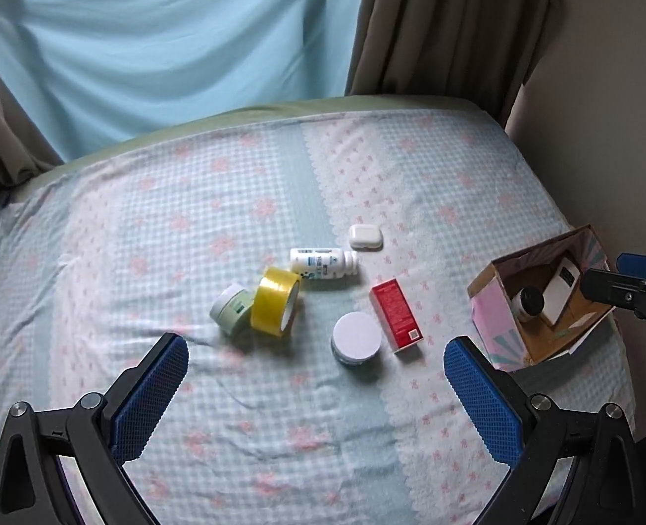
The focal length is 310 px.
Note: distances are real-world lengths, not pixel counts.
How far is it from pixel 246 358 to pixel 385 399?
0.216 metres

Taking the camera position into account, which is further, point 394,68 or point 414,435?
point 394,68

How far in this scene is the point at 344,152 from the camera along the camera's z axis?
0.637 m

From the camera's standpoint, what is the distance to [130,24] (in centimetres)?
53.3

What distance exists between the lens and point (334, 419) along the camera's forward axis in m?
0.396

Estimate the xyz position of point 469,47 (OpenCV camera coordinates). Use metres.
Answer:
(0.453, -0.649, 0.680)

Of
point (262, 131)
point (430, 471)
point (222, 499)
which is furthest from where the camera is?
point (262, 131)

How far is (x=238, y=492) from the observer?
0.330m

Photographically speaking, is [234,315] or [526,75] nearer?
[234,315]

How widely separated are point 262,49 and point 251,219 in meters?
0.611

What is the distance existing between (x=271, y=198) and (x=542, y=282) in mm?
571

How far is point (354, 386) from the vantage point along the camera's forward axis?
1.385ft

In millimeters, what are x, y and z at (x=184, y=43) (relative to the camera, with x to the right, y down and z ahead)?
(-407, -640, 657)

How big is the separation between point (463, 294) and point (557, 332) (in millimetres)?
225

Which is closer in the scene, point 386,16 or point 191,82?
point 386,16

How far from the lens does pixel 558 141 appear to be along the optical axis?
673 millimetres

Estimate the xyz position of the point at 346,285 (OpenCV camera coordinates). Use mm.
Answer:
(38, 38, 498)

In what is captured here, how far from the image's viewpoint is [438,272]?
1.670 feet

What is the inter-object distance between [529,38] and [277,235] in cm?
91.6

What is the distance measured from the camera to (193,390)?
15.97 inches

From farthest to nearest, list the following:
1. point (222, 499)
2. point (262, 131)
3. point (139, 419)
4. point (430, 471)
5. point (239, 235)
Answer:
1. point (262, 131)
2. point (239, 235)
3. point (430, 471)
4. point (222, 499)
5. point (139, 419)

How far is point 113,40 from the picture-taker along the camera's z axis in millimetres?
551

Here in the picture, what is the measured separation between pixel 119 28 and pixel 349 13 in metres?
0.698
